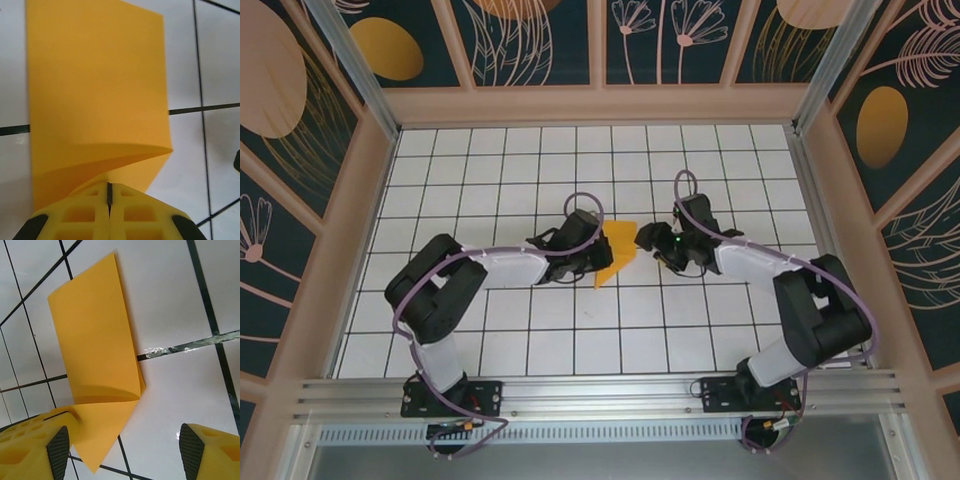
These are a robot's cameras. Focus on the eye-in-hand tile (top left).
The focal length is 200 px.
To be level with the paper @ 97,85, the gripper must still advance 5cm.
